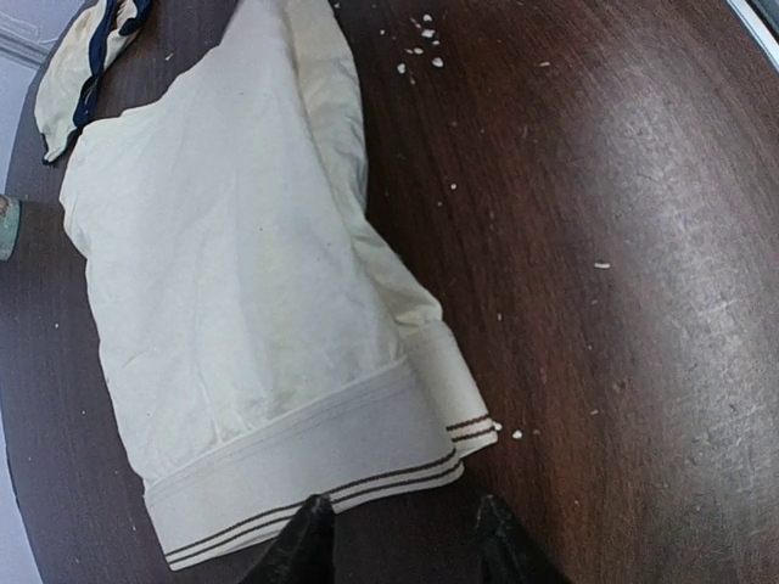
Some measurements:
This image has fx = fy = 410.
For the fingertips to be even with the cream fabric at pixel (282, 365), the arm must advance 0.036 metres.
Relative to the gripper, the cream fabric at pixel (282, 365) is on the left.
